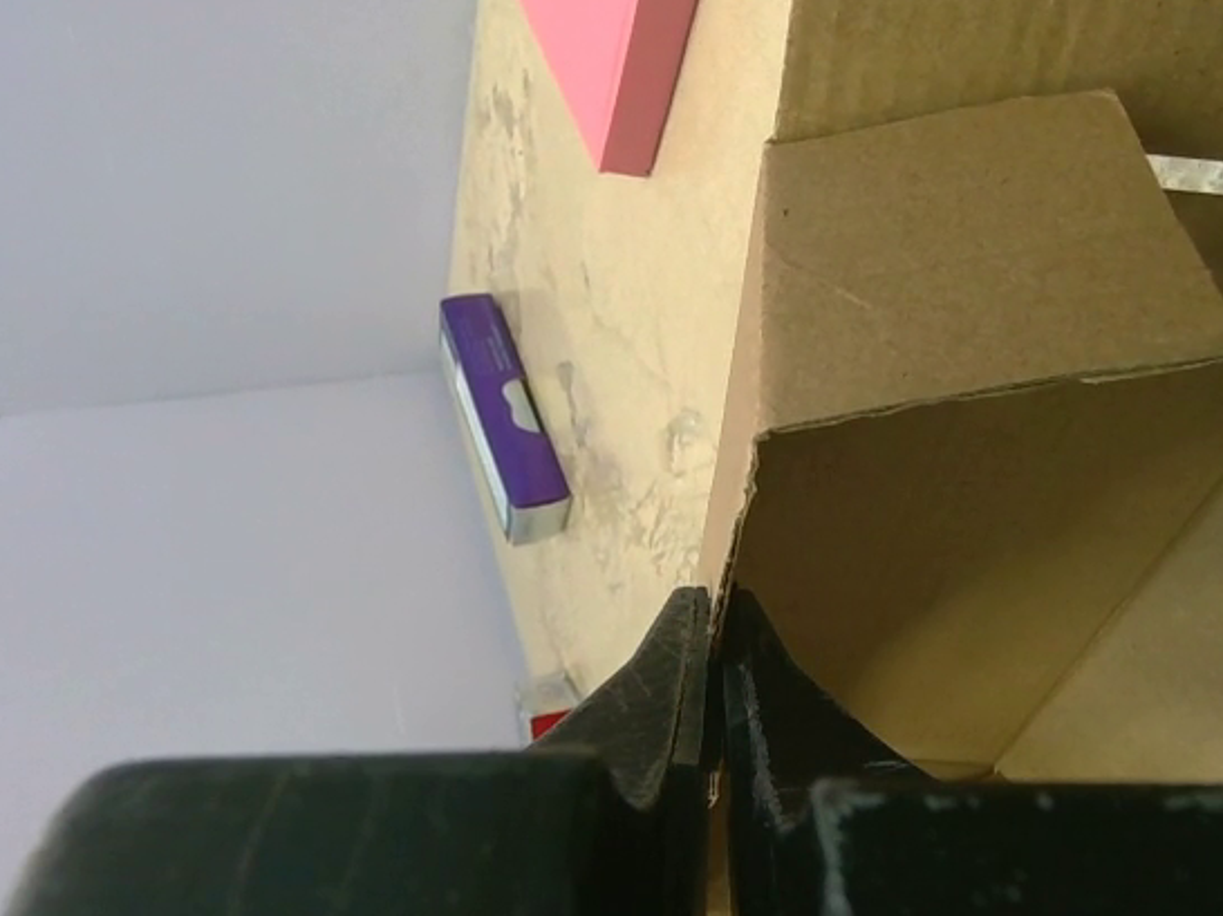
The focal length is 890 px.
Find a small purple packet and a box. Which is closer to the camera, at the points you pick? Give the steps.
Small purple packet: at (507, 435), depth ≈ 59.2 cm
Box: at (610, 14), depth ≈ 32.6 cm
Comparison: 32.6 < 59.2
Answer: box
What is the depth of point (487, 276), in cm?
67.5
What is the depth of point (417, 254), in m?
0.766
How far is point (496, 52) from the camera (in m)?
0.547
